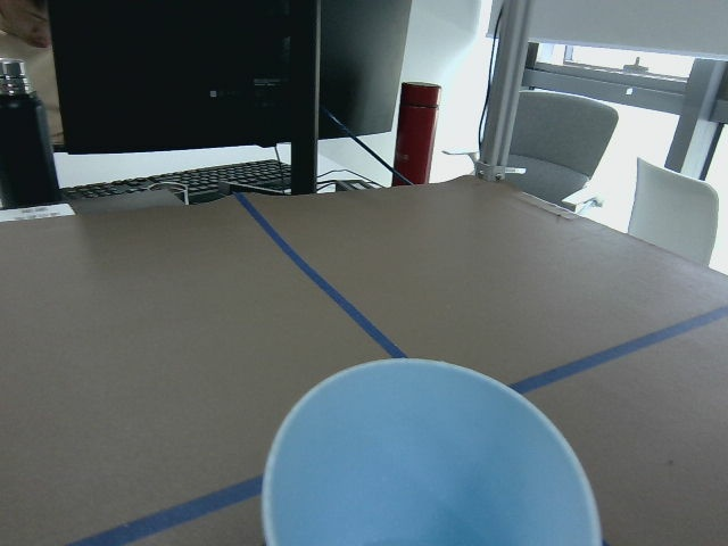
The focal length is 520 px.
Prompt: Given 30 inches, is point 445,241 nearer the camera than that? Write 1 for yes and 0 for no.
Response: 1

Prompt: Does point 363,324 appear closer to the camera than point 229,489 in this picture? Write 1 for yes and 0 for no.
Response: 0

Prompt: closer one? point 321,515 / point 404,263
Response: point 321,515

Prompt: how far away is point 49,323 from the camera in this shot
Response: 14 inches

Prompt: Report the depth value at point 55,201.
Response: 27 inches

